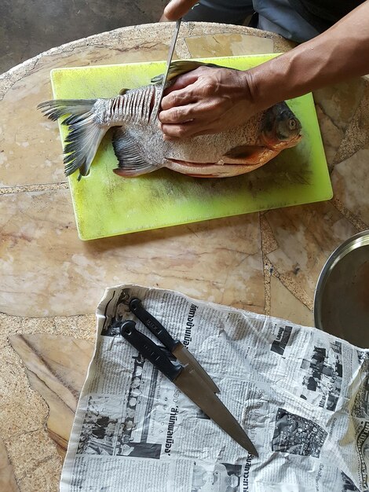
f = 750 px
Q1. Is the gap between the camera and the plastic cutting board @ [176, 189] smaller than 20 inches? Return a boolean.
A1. False

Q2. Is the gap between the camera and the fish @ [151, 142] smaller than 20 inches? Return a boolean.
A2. False

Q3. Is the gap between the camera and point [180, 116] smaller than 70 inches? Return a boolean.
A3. True

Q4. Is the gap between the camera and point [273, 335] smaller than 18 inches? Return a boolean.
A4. False

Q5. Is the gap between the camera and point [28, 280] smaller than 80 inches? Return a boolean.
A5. True

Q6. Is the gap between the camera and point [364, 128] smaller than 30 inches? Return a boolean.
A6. False

